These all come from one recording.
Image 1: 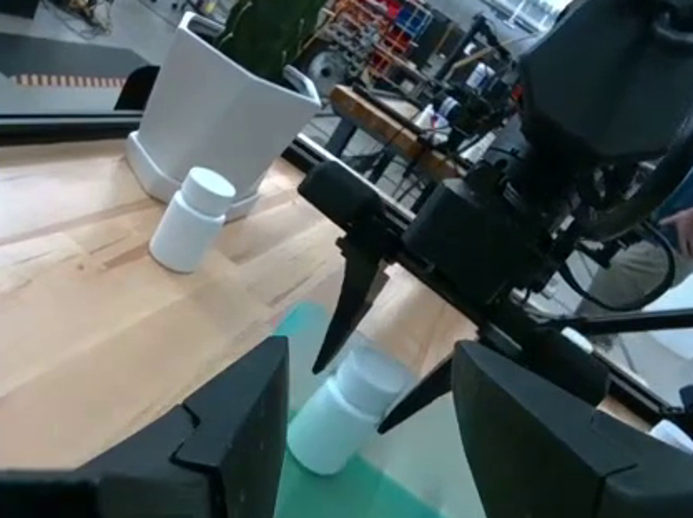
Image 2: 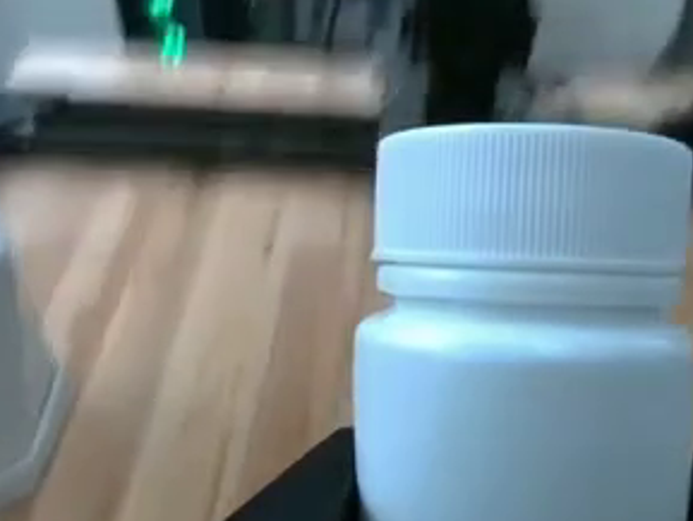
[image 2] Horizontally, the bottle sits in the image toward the right.
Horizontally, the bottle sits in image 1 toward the left.
